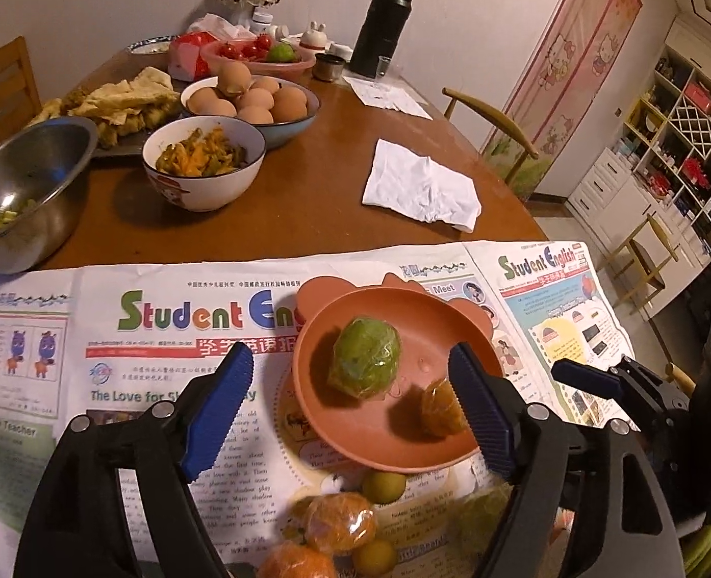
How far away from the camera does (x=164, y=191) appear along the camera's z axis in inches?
8.33

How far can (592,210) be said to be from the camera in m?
2.333

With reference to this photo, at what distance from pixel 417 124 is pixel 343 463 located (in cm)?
58.5

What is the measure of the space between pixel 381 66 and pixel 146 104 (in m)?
0.527

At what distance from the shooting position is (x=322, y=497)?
0.473 feet

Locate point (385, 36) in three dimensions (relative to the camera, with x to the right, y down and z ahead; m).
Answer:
(0.079, -0.611, 0.583)

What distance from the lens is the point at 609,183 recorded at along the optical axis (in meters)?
2.098

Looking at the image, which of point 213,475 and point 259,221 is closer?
point 213,475

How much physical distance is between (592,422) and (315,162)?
0.444 meters

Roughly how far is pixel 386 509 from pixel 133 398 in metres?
0.173

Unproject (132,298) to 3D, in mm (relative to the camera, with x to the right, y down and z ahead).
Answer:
(-159, 9, 184)

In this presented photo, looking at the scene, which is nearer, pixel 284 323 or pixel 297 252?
pixel 284 323

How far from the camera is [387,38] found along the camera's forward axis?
58.9 centimetres

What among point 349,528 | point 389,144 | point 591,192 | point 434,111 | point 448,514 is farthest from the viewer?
point 591,192

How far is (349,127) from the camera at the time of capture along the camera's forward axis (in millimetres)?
448

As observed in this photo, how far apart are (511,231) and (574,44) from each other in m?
1.757

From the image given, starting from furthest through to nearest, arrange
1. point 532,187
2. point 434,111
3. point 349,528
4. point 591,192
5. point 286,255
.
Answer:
point 591,192
point 532,187
point 434,111
point 286,255
point 349,528

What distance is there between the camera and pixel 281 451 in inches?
6.64

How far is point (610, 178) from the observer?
6.815ft

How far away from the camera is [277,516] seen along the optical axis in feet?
0.472

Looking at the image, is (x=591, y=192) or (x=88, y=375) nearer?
(x=88, y=375)

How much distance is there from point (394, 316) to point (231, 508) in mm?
179

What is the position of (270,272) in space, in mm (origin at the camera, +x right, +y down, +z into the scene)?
(-66, -12, 237)
